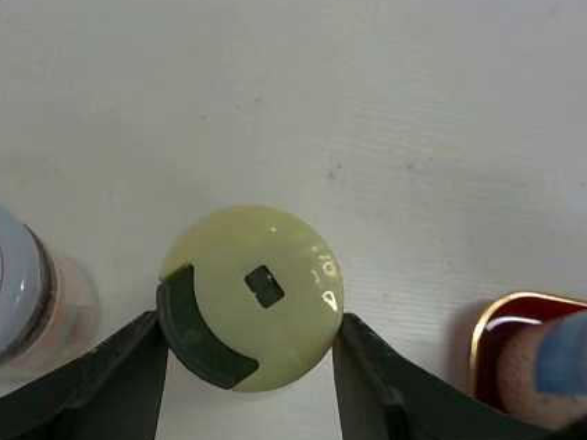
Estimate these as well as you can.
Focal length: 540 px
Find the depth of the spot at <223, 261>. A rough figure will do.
roughly 5 inches
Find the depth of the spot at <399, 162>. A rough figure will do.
roughly 12 inches
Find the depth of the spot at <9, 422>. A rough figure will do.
roughly 3 inches
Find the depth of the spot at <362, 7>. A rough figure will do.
roughly 13 inches
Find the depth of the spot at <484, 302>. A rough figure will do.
roughly 11 inches
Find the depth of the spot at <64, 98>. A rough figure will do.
roughly 12 inches
